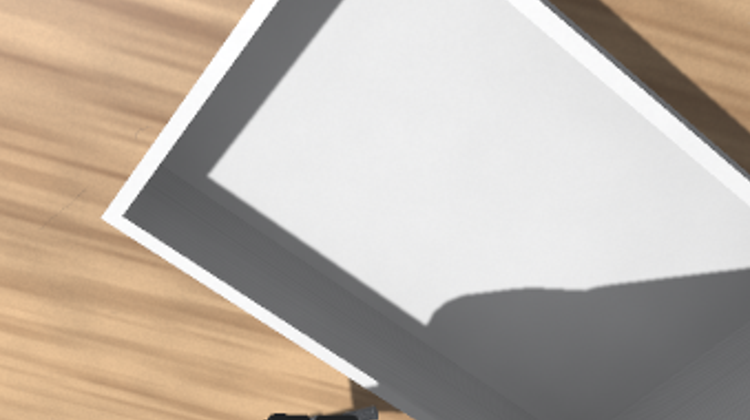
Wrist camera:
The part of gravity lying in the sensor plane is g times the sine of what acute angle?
29°
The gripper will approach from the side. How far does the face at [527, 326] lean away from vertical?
90°
